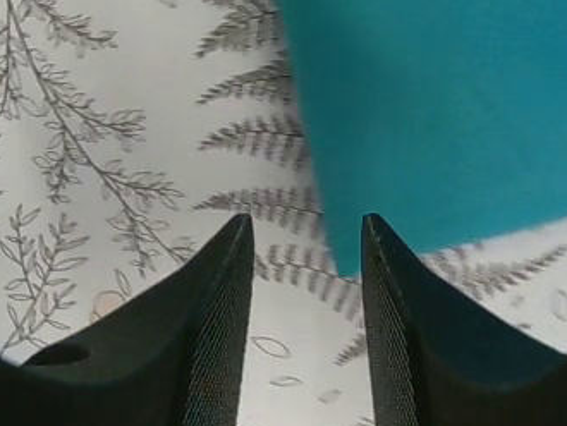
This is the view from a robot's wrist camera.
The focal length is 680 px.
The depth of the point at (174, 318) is 9cm.
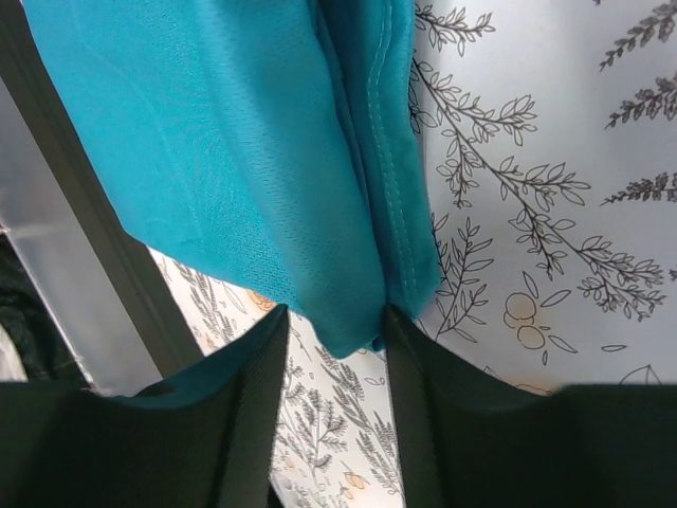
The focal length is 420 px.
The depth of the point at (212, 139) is 15cm.
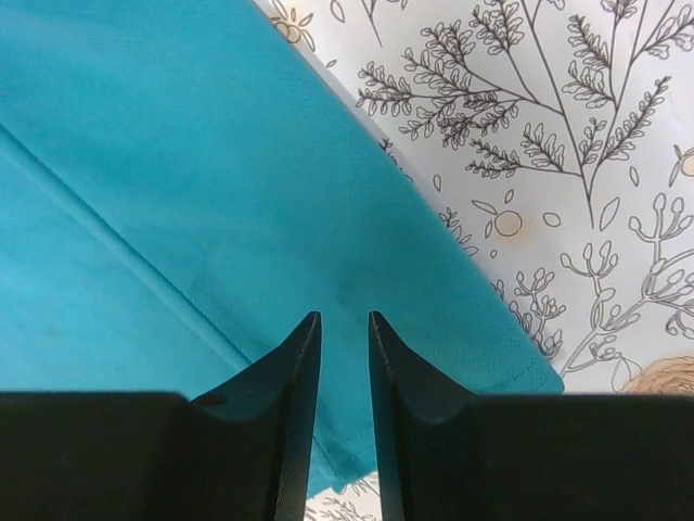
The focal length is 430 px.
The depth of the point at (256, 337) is 18cm.
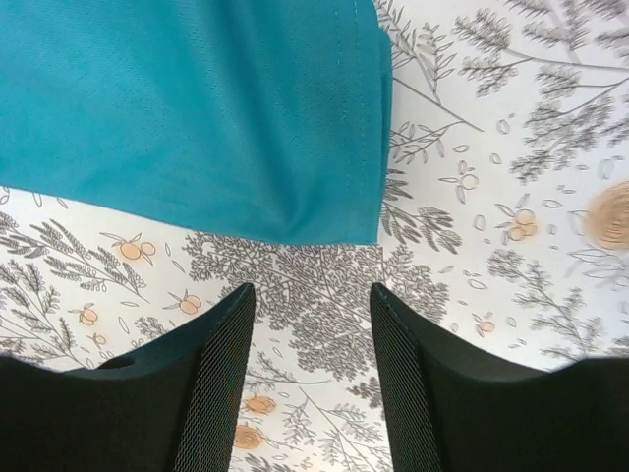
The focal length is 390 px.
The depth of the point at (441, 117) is 18cm.
